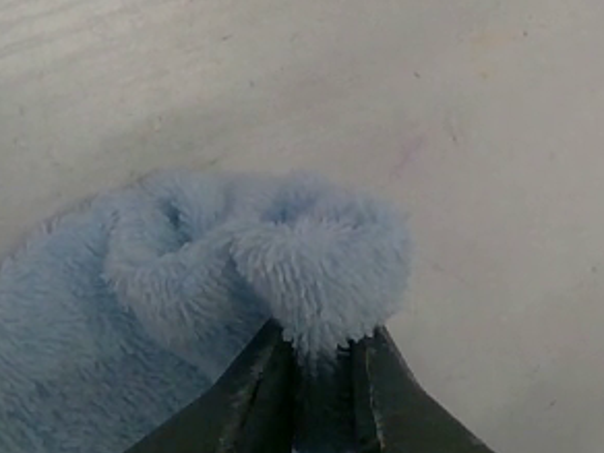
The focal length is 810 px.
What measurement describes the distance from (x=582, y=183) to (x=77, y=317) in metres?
0.137

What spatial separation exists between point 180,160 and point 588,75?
11.6cm

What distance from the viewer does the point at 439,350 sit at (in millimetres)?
202

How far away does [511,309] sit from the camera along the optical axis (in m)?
0.211

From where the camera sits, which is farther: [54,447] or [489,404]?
[489,404]

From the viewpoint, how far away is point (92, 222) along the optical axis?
6.14 inches

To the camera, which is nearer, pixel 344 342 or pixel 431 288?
pixel 344 342

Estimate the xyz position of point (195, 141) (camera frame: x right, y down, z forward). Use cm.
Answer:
(-2.2, -1.8, 17.1)

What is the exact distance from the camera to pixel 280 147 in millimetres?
179

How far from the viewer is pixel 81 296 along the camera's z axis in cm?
15.5

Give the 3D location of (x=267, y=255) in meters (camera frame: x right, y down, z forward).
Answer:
(-0.006, 0.005, 0.142)

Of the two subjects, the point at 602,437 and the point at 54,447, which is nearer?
the point at 54,447

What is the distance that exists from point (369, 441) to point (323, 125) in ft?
0.341

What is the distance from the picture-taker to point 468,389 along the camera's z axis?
208 mm

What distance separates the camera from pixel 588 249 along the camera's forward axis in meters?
0.221

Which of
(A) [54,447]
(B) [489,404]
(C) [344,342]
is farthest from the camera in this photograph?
(B) [489,404]

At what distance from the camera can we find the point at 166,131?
168 millimetres

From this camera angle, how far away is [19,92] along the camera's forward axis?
0.156 metres

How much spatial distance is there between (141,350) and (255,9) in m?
0.075

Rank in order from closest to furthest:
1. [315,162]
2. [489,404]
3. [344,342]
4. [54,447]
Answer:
[344,342] → [54,447] → [315,162] → [489,404]

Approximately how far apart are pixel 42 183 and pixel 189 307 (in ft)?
0.127

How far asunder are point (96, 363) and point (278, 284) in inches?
1.66

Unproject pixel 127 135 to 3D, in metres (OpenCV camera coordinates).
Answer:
(-0.035, -0.018, 0.165)
